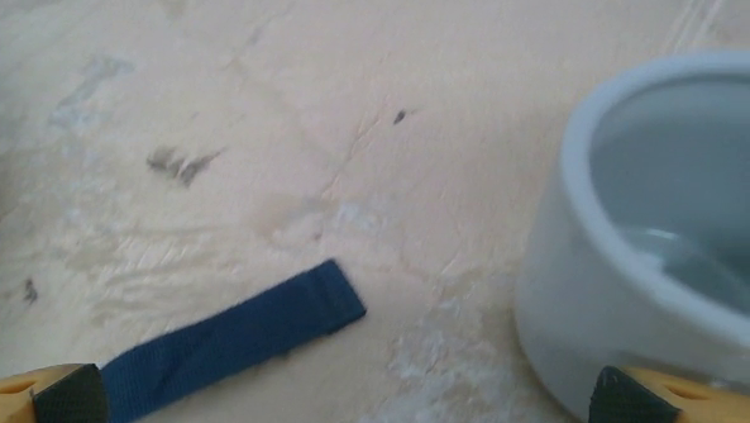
wrist-cam vertical offset from the gripper axis to the grey cup seen at (649,276): up by 2.6 centimeters
distance from fingertips to the loose blue strap seen at (225,346): 7.9 centimeters
end effector lateral offset to the grey cup seen at (649,276): right by 5.1 centimeters
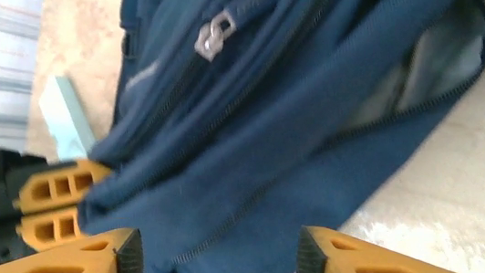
wrist-cam vertical offset from the gripper axis to the cloth seen at (214,262): down by 6.7 centimeters
end effector lateral offset to the cloth seen at (214,262): left by 0.4 centimeters
